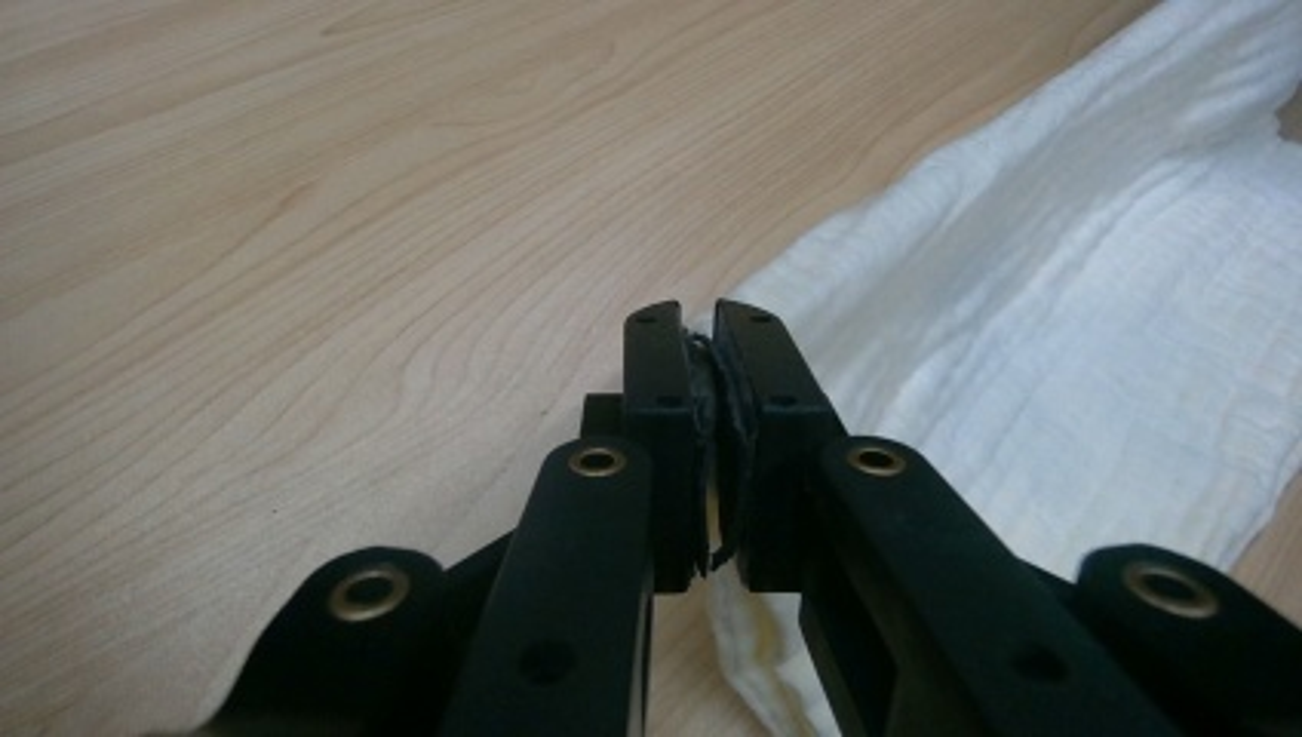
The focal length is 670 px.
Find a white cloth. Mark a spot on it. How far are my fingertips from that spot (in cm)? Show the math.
Where the fingertips would meet: pixel (710, 380), depth ≈ 11.2 cm
White cloth: pixel (1042, 308), depth ≈ 20.2 cm
Ahead = object depth - fingertip depth = 20.2 - 11.2 = 9.0 cm
Right of the fingertips ≈ 10.9 cm
Down from the fingertips ≈ -2.0 cm
Straight-line distance = √(ahead² + right² + down²) = √(9.0² + 10.9² + (-2.0)²) = 14.3 cm
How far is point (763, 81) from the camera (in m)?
0.247
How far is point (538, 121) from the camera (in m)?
0.223
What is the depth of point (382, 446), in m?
0.161
